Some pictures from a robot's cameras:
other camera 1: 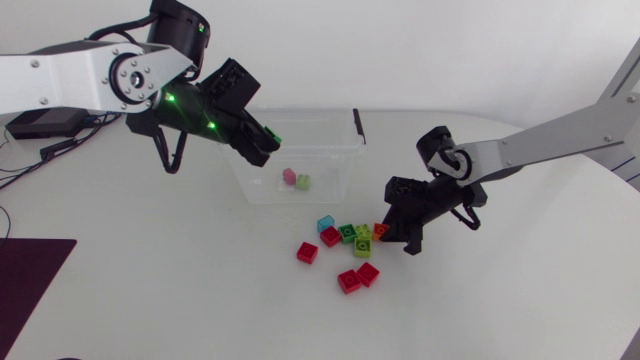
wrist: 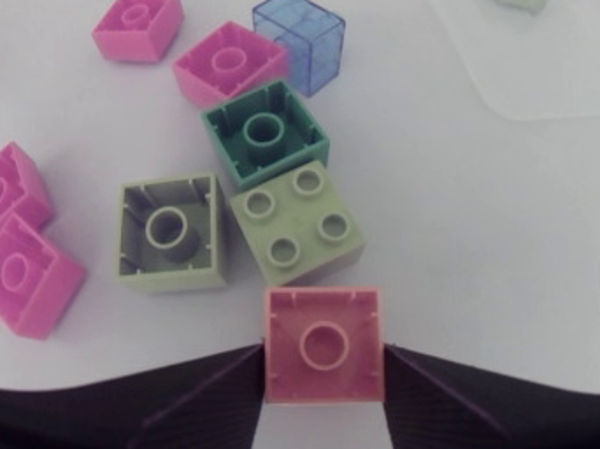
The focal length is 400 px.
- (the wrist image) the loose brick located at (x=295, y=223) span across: 3.0 cm.
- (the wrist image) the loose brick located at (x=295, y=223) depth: 11.6 cm.
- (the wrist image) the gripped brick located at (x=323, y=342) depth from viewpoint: 13.3 cm.
